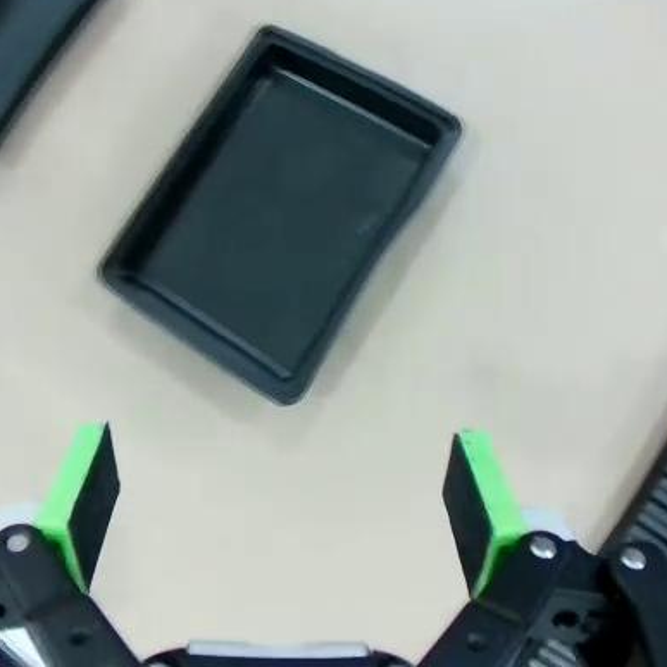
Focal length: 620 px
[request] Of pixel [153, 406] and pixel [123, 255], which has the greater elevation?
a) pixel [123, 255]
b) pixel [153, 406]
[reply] a
